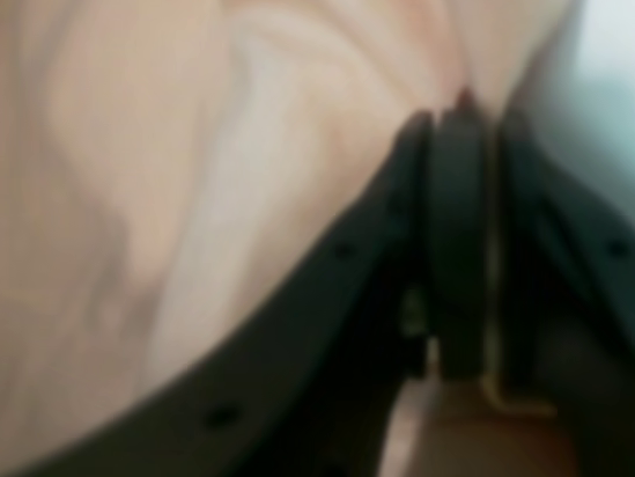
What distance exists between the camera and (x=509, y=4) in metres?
0.12

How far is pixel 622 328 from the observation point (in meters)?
0.06

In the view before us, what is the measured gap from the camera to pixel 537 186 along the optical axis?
0.09 meters

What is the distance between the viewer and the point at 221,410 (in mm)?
63

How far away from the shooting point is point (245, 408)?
0.207 feet

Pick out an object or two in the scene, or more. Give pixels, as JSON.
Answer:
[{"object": "cloth", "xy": [91, 60]}]

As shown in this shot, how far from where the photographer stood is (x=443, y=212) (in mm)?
92

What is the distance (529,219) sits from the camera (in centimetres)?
8.5

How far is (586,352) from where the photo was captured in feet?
0.24
